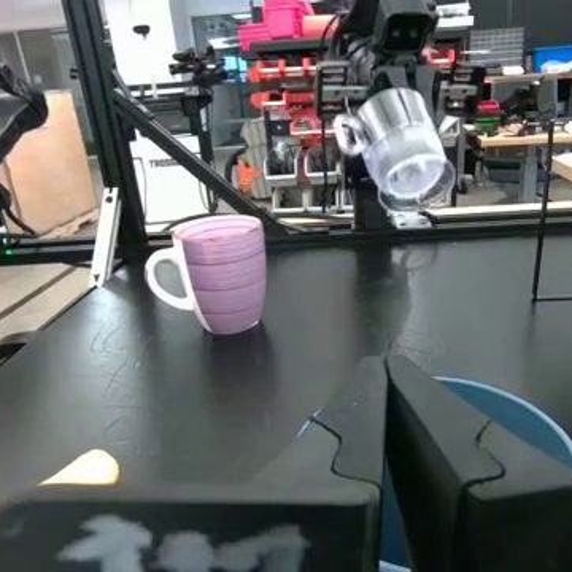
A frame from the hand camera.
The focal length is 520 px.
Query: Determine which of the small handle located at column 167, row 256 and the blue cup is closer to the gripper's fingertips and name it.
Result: The blue cup.
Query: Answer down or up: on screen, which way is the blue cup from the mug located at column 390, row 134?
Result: Down.
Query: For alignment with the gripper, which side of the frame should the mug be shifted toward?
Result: Left.
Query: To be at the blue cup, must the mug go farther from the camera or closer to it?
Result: Closer.
